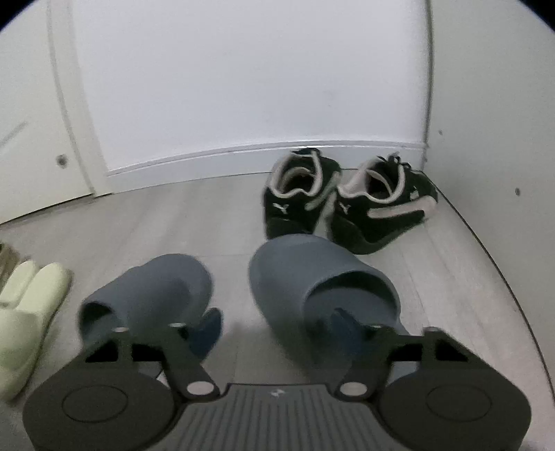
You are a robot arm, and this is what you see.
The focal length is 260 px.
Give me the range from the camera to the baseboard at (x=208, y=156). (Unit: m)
0.484m

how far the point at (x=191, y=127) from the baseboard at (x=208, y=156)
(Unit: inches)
2.8in

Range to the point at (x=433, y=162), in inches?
16.6in

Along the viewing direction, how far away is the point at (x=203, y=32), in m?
0.330m

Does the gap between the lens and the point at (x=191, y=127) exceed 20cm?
Yes

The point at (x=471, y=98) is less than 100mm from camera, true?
No

